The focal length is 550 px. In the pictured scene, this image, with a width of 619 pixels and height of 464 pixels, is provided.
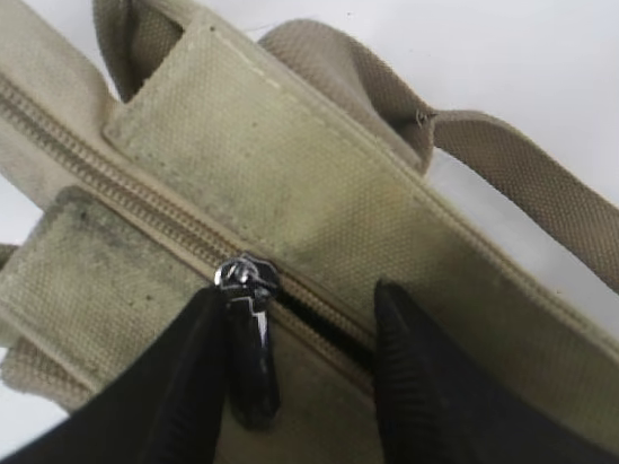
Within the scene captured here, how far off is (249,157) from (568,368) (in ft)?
0.264

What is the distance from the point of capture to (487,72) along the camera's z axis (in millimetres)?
259

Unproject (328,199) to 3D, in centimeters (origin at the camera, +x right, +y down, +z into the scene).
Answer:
(0.4, -0.7, 11.8)

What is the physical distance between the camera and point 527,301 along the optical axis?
0.380ft

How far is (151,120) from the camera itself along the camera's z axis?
4.61 inches

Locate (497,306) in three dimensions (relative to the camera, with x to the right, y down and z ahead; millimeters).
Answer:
(40, 16, 118)

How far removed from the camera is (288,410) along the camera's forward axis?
0.400ft

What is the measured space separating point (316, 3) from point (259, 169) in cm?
18.5

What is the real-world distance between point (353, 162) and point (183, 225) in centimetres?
3.9

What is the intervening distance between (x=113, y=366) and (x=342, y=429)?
5.1cm

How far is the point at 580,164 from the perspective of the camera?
244 mm

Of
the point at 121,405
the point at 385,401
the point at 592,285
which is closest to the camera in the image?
the point at 121,405

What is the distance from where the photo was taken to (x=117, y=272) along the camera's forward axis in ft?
0.393

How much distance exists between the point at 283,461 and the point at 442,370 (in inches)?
2.06

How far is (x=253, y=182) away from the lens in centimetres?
11.9

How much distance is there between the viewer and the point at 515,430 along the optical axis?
7.1cm

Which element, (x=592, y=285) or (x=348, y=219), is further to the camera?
(x=592, y=285)

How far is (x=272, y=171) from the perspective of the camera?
118 millimetres

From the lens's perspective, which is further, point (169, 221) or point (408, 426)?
point (169, 221)

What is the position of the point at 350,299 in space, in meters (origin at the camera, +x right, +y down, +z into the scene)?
(0.009, 0.015, 0.121)

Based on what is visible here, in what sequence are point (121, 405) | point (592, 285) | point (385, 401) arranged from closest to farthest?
point (121, 405) < point (385, 401) < point (592, 285)

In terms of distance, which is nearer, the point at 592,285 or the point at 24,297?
the point at 24,297

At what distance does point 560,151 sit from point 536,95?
2.9cm
